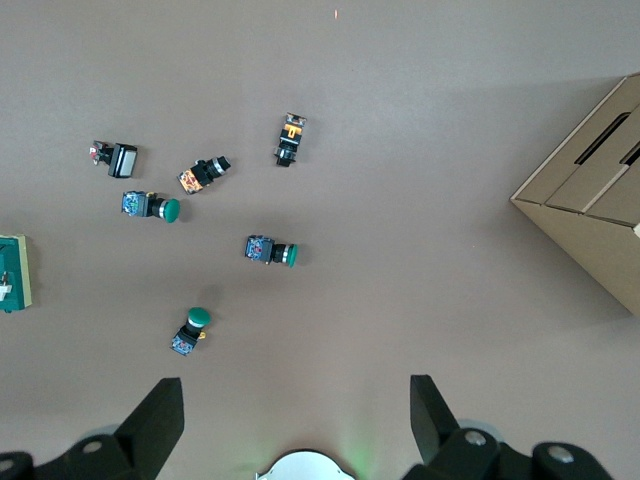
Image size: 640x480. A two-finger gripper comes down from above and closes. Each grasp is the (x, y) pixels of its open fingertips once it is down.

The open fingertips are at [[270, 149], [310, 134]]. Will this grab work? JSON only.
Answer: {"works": true}

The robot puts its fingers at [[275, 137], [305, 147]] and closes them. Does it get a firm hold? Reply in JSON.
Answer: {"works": true}

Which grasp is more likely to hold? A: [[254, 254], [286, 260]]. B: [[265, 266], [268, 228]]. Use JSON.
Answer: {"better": "B", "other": "too_narrow"}

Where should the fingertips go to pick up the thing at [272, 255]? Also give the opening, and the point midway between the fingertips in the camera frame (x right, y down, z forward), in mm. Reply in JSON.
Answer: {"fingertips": [[268, 265], [276, 232]], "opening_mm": 58, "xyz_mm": [-80, 12, 624]}

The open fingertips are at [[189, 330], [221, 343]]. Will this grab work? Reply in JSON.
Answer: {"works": false, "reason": "finger_hits_object"}

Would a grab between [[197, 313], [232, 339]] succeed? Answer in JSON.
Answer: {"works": false, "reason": "finger_hits_object"}

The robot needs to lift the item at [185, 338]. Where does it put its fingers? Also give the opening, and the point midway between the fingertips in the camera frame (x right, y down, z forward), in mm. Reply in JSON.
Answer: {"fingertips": [[178, 320], [210, 338]], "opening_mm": 61, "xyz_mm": [-216, 149, 655]}

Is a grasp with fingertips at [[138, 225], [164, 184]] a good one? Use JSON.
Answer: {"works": true}

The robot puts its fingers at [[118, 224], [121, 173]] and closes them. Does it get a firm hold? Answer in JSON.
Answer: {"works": false, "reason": "misses"}

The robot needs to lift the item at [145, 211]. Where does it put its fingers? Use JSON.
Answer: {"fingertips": [[152, 221], [156, 187]]}

